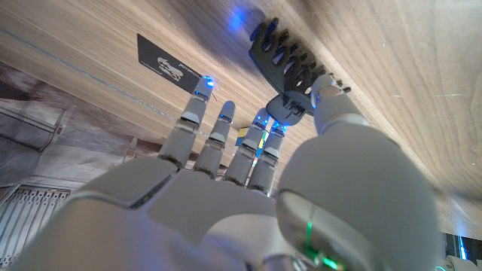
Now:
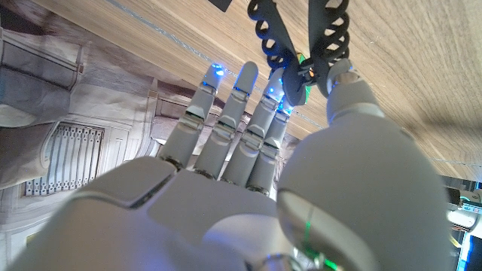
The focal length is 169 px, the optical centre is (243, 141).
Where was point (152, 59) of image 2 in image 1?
[134, 121]
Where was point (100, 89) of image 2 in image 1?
[74, 150]
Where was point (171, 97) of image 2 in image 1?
[149, 155]
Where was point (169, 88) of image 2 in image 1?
[148, 146]
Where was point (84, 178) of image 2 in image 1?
hidden
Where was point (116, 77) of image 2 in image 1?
[94, 138]
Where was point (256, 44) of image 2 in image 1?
hidden
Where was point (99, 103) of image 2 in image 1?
[71, 164]
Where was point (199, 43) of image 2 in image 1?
[175, 112]
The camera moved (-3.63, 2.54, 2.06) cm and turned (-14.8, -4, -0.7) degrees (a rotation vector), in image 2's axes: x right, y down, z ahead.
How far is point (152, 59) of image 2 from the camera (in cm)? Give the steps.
In image 1: (134, 121)
Lens distortion: small, but non-square pixels can throw off triangulation
Estimated depth: about 51.4 cm
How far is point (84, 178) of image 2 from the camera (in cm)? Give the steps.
In image 1: hidden, so can't triangulate
Estimated depth: about 48.2 cm
